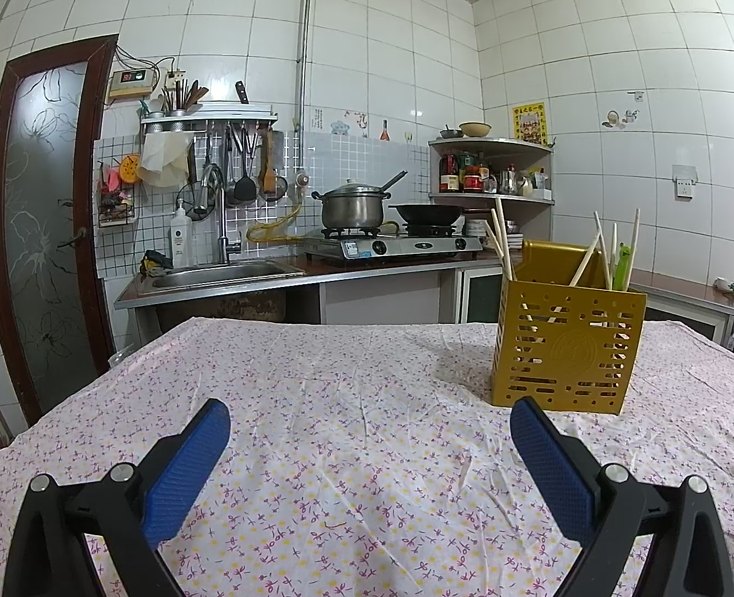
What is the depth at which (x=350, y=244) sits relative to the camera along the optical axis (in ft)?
3.745

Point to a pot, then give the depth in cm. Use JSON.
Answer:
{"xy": [352, 206], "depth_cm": 125.6}

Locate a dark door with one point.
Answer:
(43, 220)

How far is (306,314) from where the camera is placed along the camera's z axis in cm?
111.7

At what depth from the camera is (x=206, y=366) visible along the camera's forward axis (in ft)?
1.264

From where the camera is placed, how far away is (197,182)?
123.5 cm

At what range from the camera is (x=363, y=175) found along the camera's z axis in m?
1.679

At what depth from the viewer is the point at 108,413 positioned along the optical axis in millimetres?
259

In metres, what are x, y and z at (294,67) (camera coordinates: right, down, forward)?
(-0.353, -1.130, 1.361)

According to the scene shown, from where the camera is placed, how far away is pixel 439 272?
1.381 metres

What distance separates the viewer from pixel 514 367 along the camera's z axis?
0.310 meters

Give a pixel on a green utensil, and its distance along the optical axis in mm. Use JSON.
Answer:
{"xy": [623, 270], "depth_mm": 302}

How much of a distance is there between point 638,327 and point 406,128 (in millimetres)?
1805

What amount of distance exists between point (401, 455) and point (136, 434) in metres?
0.240

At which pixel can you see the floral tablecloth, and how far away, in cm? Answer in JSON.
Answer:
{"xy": [368, 396], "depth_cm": 33.9}

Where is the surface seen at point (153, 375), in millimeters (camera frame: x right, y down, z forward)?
(-261, 92, 350)

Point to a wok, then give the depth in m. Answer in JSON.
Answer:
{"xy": [426, 214], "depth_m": 1.463}

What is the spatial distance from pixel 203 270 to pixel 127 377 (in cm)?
94.2

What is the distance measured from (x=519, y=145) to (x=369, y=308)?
4.342 ft

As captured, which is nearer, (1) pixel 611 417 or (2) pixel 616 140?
(1) pixel 611 417

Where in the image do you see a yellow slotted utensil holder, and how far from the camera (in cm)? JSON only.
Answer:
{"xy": [567, 350], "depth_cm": 28.7}

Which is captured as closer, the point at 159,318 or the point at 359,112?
the point at 159,318

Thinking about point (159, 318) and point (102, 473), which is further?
point (159, 318)
